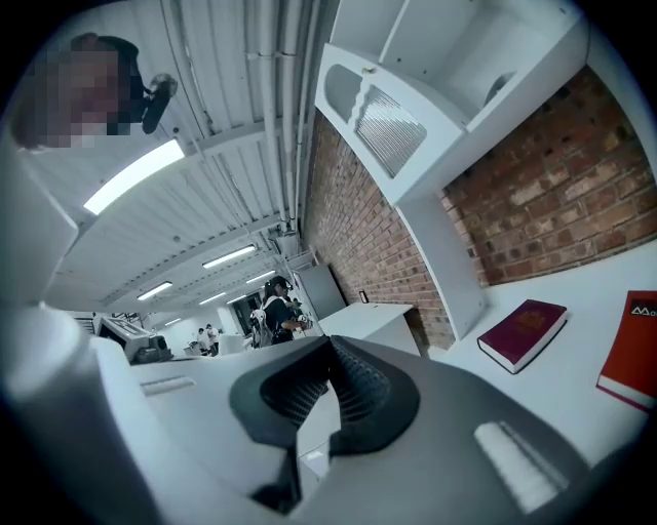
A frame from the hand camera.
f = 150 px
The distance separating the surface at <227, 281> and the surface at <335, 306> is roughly 3.20 m.
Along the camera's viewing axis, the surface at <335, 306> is 2.37 m out.
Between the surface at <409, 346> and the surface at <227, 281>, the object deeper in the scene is the surface at <227, 281>.
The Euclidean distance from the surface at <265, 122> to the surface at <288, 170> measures 0.65 m.
